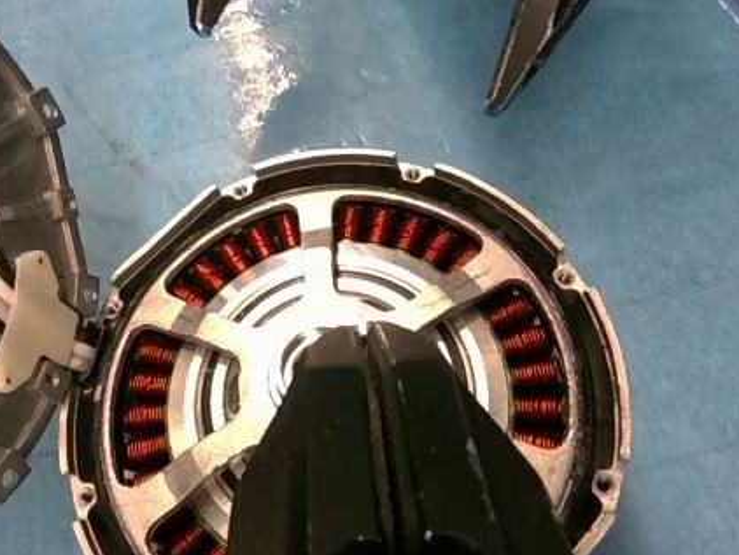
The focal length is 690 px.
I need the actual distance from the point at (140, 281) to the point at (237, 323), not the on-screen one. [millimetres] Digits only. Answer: 22
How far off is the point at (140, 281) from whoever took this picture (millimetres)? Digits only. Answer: 126
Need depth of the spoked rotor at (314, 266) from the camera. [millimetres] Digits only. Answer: 123
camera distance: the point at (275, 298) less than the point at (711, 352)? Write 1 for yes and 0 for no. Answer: 1
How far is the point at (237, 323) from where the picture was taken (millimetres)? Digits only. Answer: 119
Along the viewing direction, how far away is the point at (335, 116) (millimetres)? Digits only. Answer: 173
